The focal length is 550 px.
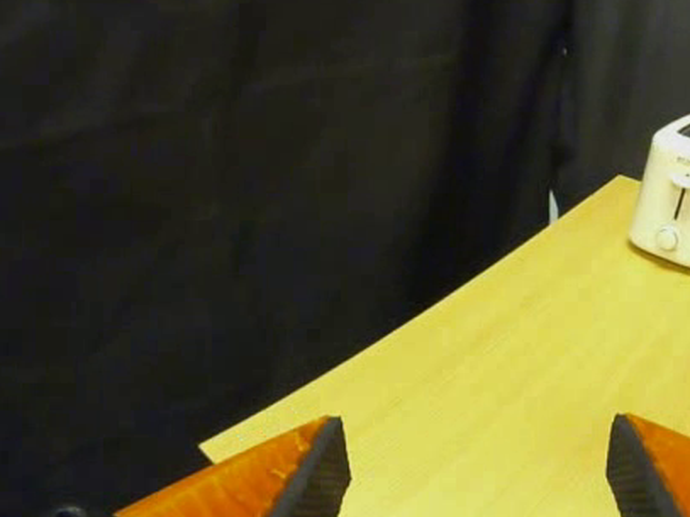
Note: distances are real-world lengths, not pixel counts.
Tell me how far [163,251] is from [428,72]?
1.206ft

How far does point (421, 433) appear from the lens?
39.2cm

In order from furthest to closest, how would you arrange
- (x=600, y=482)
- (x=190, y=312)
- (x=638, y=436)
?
(x=190, y=312)
(x=600, y=482)
(x=638, y=436)

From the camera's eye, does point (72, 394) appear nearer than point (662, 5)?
Yes

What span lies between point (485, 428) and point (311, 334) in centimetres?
31.3

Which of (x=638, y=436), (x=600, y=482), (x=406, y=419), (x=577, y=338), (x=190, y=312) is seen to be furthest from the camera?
(x=190, y=312)

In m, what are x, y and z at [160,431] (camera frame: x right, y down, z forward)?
(-0.234, 0.239, 0.606)

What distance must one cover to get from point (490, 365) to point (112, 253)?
366 millimetres

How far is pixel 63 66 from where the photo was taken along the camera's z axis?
392mm

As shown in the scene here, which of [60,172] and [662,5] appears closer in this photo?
[60,172]

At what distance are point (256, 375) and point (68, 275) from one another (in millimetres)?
269

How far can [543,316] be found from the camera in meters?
0.503

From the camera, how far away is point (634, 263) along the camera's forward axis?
1.864ft

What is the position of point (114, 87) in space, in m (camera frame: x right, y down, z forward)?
(-0.210, -0.157, 0.423)

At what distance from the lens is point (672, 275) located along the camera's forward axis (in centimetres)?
54.4

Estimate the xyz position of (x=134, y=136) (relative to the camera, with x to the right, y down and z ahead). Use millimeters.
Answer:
(-195, -115, 454)

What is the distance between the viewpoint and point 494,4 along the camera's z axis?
66.0 centimetres

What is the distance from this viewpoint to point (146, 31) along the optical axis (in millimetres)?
414

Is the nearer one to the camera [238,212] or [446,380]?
[446,380]

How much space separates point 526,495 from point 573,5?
797 millimetres

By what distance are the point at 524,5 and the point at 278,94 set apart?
43.9 cm

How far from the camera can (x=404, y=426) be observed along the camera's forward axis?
399mm

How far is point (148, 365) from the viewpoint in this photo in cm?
56.4
